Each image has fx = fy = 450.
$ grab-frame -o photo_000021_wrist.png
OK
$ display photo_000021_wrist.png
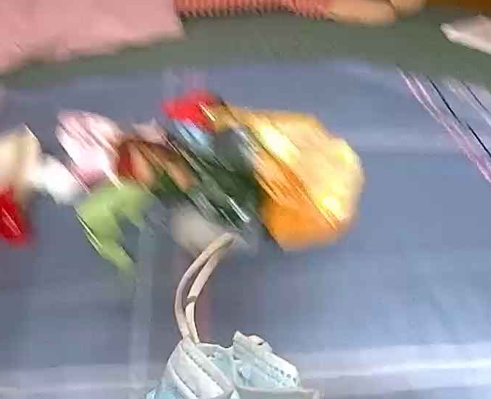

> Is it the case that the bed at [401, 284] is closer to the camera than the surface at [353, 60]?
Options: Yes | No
Yes
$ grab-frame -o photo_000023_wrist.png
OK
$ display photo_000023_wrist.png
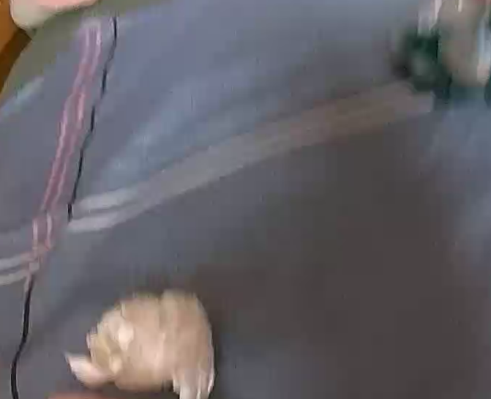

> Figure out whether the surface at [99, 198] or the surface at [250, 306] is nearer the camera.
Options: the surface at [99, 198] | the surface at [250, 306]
the surface at [250, 306]
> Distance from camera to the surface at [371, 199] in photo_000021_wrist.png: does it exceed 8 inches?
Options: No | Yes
Yes
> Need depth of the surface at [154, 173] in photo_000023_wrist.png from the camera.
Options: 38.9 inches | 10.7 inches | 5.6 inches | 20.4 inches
10.7 inches
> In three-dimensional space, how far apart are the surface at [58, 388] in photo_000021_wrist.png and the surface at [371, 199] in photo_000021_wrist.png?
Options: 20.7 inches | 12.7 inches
12.7 inches
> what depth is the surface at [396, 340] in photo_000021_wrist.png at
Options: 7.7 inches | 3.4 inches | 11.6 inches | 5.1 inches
11.6 inches
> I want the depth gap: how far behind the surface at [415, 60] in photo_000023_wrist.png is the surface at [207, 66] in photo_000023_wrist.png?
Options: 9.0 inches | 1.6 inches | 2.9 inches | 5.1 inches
5.1 inches
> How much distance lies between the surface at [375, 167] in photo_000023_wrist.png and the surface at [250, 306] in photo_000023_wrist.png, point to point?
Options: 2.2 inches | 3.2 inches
3.2 inches
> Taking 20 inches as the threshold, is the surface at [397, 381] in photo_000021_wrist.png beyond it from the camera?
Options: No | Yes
No
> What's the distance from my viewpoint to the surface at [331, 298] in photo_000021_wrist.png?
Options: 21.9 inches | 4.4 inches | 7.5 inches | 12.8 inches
12.8 inches
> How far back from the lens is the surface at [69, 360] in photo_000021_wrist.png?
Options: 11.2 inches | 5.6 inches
11.2 inches
